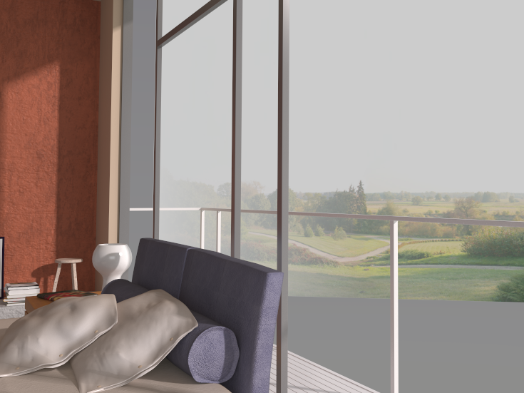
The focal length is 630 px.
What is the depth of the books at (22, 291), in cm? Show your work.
Edges: (5, 292), (39, 290)
Real span ~ 29.6 cm
Span in the image = sqrt((39 - 5)**2 + (292 - 290)**2) = 34 px
Distance from the camera = focal length * real span / span in the image = 630 * 29.6 / 34 = 548.5 cm
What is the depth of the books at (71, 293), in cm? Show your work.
Edges: (40, 298), (98, 292)
Real span ~ 36.0 cm
Span in the image = sqrt((98 - 40)**2 + (298 - 292)**2) = 58 px
Distance from the camera = focal length * real span / span in the image = 630 * 36.0 / 58 = 391.0 cm
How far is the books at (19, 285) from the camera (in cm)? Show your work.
Edges: (4, 286), (38, 284)
Real span ~ 29.5 cm
Span in the image = sqrt((38 - 4)**2 + (286 - 284)**2) = 34 px
Distance from the camera = focal length * real span / span in the image = 630 * 29.5 / 34 = 546.6 cm
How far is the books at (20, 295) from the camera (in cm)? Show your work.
Edges: (7, 295), (37, 294)
Real span ~ 26.1 cm
Span in the image = sqrt((37 - 7)**2 + (295 - 294)**2) = 30 px
Distance from the camera = focal length * real span / span in the image = 630 * 26.1 / 30 = 548.1 cm
